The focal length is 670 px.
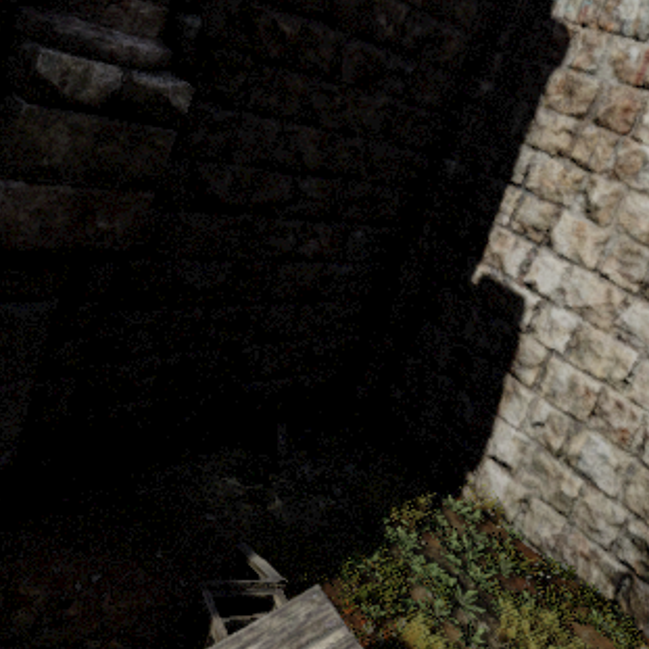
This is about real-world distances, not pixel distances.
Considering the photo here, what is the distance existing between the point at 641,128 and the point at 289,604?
5.17m

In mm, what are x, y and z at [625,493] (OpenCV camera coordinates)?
(2900, 1562, 6570)

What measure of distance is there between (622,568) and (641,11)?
549 centimetres

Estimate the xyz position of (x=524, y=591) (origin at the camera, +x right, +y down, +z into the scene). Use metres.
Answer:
(1.86, 2.35, 6.54)

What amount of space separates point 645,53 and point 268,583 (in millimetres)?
5773

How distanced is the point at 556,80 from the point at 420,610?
17.2 feet

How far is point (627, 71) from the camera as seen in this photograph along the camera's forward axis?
20.4ft

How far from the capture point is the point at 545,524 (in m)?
7.22

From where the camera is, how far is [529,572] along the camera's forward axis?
6.80 m

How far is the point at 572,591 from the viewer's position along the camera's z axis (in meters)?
6.87

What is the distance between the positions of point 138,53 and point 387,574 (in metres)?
4.70

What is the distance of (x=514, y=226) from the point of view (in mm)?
7210

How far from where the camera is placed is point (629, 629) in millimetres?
6463

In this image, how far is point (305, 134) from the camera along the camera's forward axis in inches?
245

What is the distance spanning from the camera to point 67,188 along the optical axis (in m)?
4.25

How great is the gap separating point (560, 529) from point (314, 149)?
180 inches

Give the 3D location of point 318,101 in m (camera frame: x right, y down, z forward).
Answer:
(-0.07, -2.15, 6.11)

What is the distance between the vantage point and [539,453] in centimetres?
720
